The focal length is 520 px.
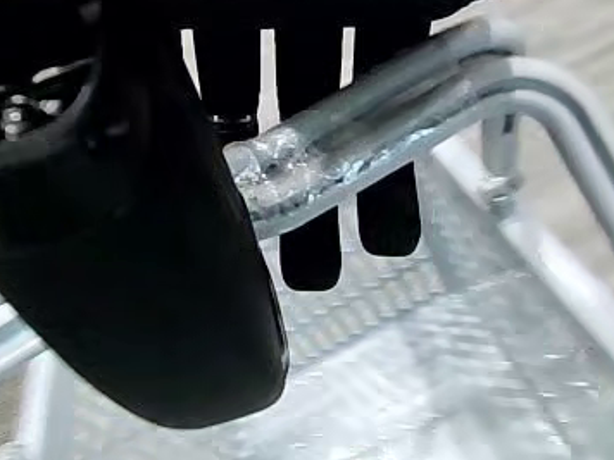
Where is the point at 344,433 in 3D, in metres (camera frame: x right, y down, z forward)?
(0.025, 0.143, 0.386)

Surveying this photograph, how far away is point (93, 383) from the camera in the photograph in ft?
0.272

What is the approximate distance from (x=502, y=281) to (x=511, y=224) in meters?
0.047

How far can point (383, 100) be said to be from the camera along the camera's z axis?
9.9 centimetres

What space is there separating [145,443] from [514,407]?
0.705 ft

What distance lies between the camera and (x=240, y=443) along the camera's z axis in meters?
0.386

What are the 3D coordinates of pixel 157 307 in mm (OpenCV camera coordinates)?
(-21, 11, 72)

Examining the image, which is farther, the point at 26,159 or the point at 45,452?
the point at 45,452

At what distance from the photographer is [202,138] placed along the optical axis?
0.065 metres

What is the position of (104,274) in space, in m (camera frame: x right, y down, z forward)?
(-0.026, 0.006, 0.065)

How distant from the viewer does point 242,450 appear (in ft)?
1.263

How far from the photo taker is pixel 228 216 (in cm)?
7.1

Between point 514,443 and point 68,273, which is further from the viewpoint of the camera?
point 514,443

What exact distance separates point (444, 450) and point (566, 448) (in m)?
0.090

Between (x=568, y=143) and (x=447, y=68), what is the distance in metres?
0.041

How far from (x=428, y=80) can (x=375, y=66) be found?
0.035 ft

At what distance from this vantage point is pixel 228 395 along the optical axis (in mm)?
92

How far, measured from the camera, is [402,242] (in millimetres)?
129

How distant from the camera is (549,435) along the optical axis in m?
0.294

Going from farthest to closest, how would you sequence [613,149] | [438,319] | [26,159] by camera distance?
[438,319] → [613,149] → [26,159]

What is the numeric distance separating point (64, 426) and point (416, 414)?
224mm

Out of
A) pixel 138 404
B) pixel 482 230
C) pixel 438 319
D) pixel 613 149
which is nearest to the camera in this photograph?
pixel 138 404
